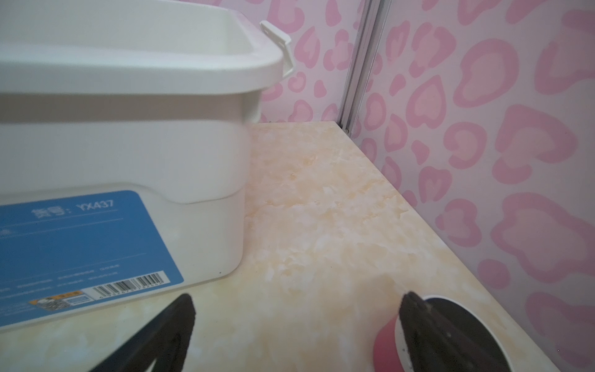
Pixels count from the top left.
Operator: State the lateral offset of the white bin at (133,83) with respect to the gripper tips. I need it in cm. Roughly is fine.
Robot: Left by 5 centimeters
